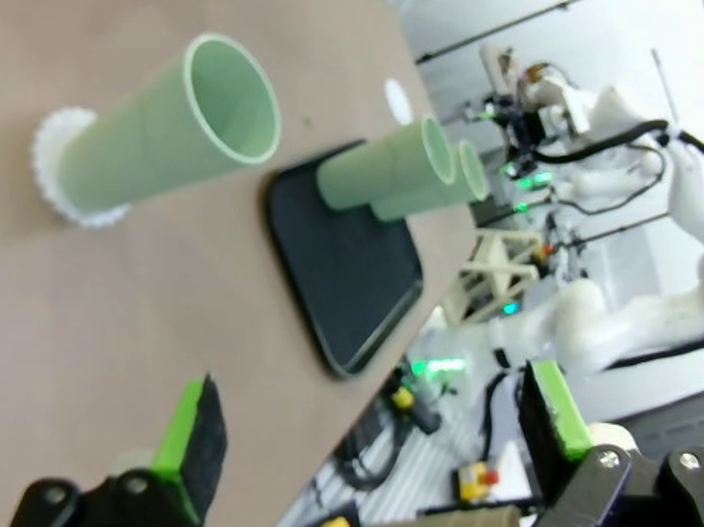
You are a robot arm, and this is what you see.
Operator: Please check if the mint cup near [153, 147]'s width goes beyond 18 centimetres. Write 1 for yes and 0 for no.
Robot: 0
